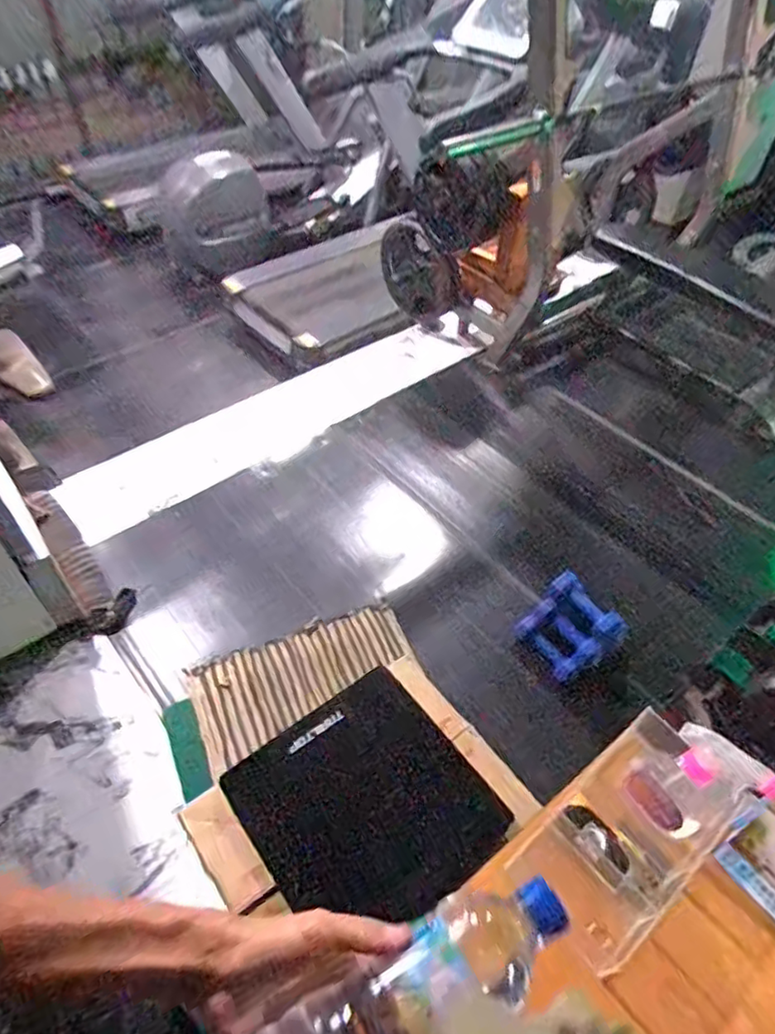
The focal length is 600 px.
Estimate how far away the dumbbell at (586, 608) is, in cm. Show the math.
Endpoints: (553, 580), (622, 644)
Physical size ≈ 27.6 cm
Size in the image = √((622 - 553)² + (644 - 580)²) = 94 px
Depth = focal length × physical size / size in the image = 600 × 27.6 / 94 = 176.2 cm
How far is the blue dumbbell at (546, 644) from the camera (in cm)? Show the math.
Endpoints: (527, 614), (581, 672)
Physical size ≈ 23.8 cm
Size in the image = √((581 - 527)² + (672 - 614)²) = 79 px
Depth = focal length × physical size / size in the image = 600 × 23.8 / 79 = 180.8 cm
